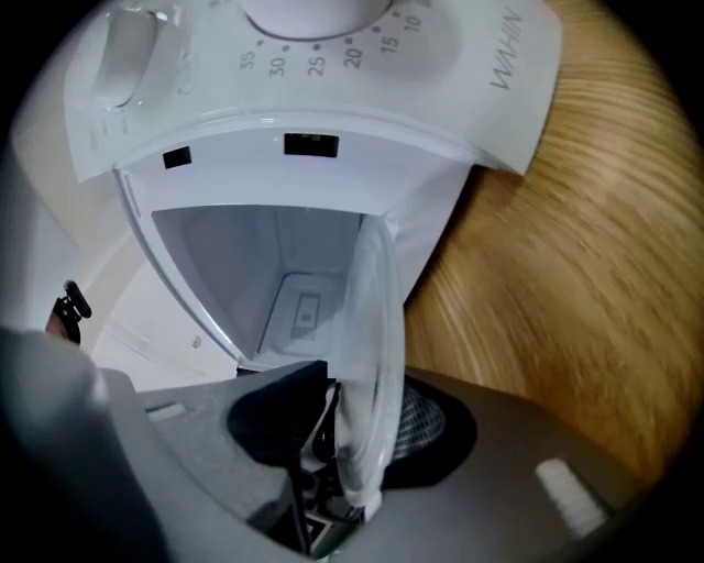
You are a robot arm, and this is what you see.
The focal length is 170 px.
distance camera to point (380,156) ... 6.4 cm
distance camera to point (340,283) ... 44.8 cm
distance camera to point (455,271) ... 10.2 cm
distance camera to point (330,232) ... 38.6 cm
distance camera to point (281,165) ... 6.6 cm
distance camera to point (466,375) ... 7.9 cm
